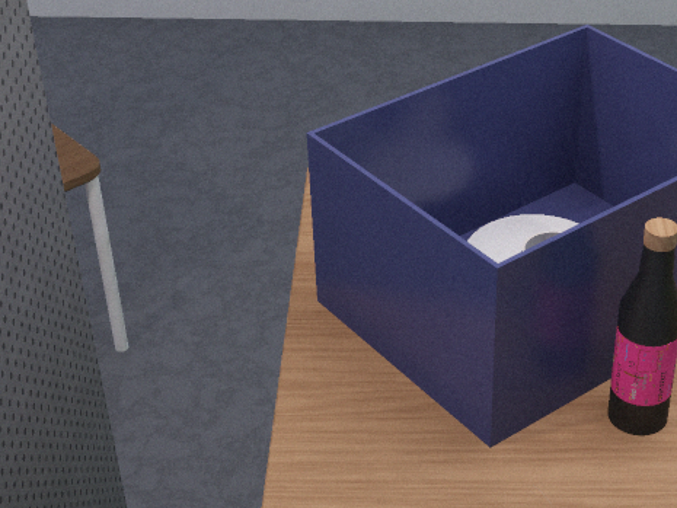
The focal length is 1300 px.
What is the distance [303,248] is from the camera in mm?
1560

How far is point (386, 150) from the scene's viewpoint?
4.658 ft

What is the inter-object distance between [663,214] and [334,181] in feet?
1.091

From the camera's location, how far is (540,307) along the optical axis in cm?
121.2

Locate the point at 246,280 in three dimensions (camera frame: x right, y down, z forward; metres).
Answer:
(-0.208, 0.060, 2.967)

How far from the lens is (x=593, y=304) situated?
1262mm

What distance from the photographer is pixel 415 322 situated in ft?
4.277

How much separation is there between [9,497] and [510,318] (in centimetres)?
67.5

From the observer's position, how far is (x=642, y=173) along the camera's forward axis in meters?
1.533

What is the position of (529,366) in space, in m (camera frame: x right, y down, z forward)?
(0.184, 0.108, 1.246)

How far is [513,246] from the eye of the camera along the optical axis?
152.3 cm

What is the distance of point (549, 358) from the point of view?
1261 mm

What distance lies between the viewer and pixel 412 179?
57.72 inches

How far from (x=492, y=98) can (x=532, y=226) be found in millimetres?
162

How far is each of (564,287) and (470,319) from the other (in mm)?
94

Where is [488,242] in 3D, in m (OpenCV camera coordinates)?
(0.175, -0.014, 1.514)
